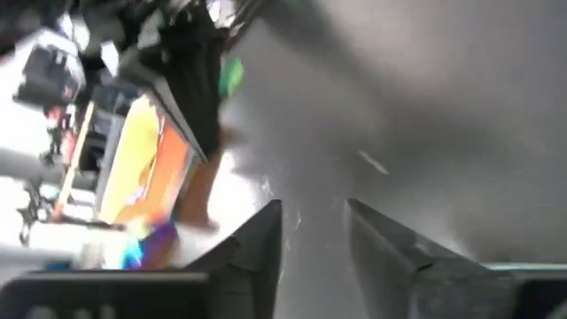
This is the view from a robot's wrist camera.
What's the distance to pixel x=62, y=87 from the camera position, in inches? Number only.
136.2
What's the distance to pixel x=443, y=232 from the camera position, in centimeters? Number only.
14.7
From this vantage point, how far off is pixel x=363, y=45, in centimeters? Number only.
22.4
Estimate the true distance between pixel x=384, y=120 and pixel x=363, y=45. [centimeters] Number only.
7.2
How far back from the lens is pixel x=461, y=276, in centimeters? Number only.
4.5
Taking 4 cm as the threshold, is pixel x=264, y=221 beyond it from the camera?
yep
